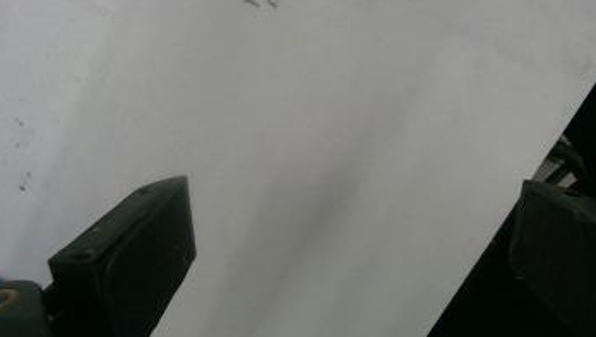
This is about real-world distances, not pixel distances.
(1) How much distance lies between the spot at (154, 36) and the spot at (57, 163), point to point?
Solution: 8 centimetres.
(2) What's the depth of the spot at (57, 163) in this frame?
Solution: 20 centimetres.
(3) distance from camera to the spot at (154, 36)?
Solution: 19 centimetres.
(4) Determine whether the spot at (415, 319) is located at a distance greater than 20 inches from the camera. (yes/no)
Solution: No.
